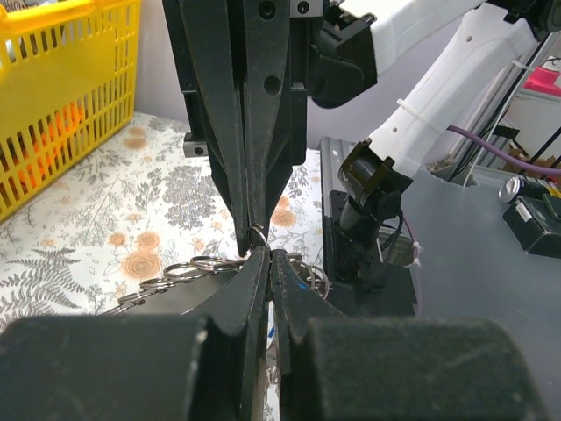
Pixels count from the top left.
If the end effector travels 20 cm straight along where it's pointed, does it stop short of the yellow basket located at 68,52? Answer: yes
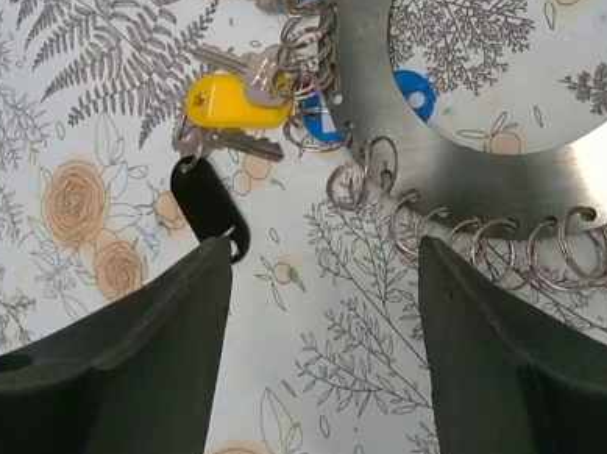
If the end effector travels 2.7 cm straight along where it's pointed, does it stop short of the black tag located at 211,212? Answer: yes
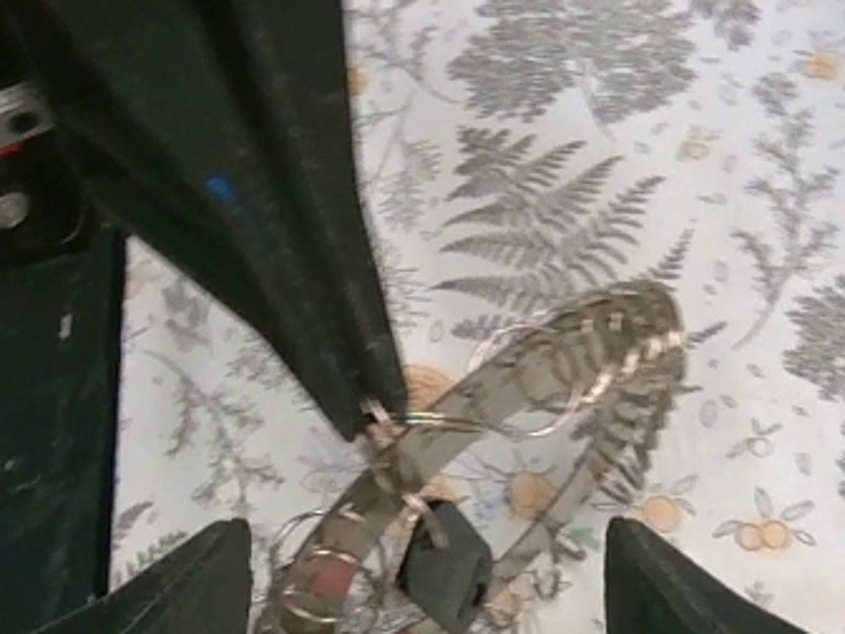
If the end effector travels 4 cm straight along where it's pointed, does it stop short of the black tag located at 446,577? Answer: no
